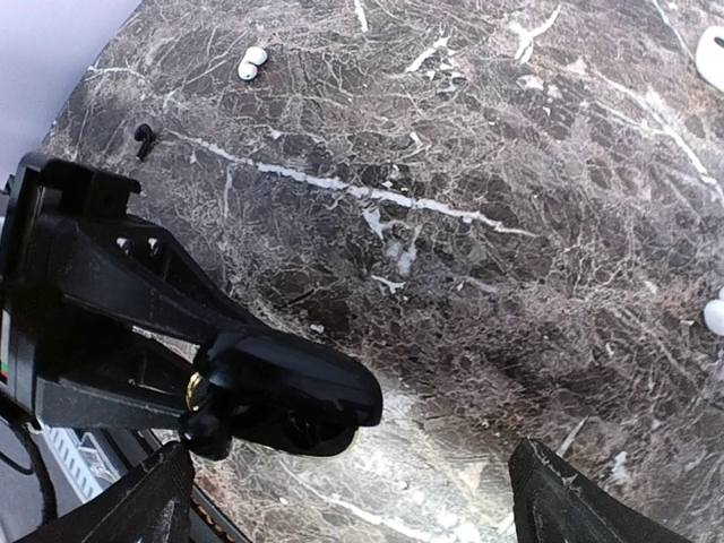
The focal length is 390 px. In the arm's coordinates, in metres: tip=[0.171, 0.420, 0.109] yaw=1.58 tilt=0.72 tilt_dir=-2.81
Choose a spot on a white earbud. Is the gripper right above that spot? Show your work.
White earbud: at (247, 70)
Where the gripper would land: (407, 417)
Gap right in the image ~ -0.107 m
Gap up in the image ~ 0.239 m
Image right, in the arm's axes = (cos(yaw), sin(yaw)) = (cos(1.58), sin(1.58)) = (-0.009, 1.000)
Image up, in the arm's axes = (-sin(yaw), cos(yaw)) = (-1.000, -0.009)
Move = gap right * image right + gap up * image up = -0.107 * (-0.009, 1.000) + 0.239 * (-1.000, -0.009) = (-0.238, -0.109) m
Target = tip + move = (0.171, 0.420) + (-0.238, -0.109) = (-0.067, 0.311) m
Distance to move = sqrt((-0.238)**2 + (-0.109)**2) = 0.262 m
Lined up (within 0.02 m)? 0.262 >= 0.02, so no
